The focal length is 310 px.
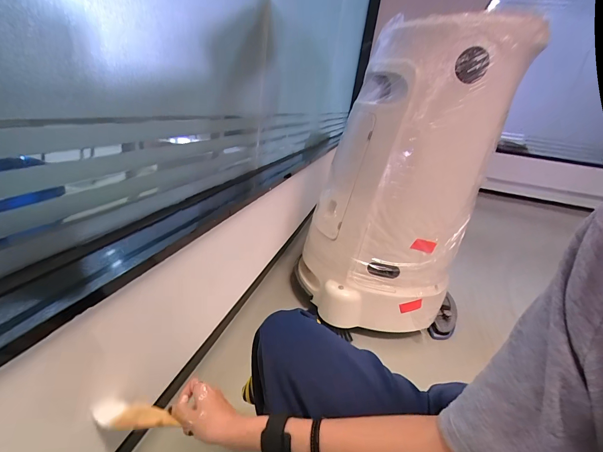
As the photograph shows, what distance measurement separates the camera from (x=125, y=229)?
53.3 cm

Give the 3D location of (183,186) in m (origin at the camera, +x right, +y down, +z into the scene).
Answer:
(-0.260, -0.087, 0.673)

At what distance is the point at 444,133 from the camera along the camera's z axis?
931 mm

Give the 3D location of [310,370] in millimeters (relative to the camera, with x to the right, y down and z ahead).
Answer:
(11, 186, 392)

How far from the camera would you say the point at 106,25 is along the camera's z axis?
59.4 cm

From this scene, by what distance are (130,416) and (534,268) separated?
8.605 ft

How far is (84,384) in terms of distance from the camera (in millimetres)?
417

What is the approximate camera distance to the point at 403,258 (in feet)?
3.445

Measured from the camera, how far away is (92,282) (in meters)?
0.476

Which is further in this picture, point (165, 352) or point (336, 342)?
point (165, 352)

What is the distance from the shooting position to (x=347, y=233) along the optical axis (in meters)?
1.086

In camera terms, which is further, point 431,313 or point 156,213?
point 431,313

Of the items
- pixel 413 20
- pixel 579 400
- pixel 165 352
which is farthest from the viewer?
pixel 413 20

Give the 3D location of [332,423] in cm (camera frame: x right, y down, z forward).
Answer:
(3.4, 22.0, 33.9)

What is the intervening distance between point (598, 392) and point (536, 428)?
0.055 m

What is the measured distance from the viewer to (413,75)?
0.902 meters

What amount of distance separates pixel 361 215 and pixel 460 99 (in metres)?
0.434

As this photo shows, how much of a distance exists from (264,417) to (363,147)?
0.860 meters

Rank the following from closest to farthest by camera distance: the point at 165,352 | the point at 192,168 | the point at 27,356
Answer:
the point at 27,356 < the point at 192,168 < the point at 165,352

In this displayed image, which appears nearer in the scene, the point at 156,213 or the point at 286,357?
the point at 286,357

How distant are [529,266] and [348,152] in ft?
6.561

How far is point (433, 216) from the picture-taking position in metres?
1.026

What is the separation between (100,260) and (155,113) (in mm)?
575
